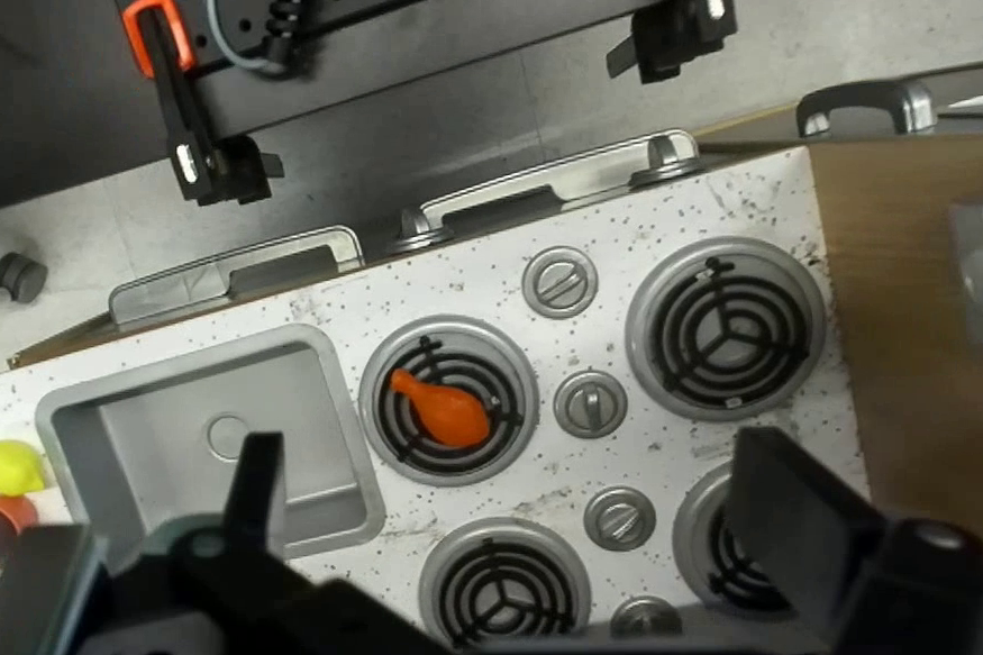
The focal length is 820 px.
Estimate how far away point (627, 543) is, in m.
0.641
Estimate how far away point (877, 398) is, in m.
0.562
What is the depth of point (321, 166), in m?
1.142
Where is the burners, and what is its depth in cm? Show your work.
Location: (727, 328)
Edge pixels: (630, 364), (819, 293)
Size in the image = √((819 - 630)² + (364 - 293)²) = 202 px
True size ≈ 13.7 cm
Depth = focal length · true size / size in the image = 820 · 13.7 / 202 = 55.6 cm
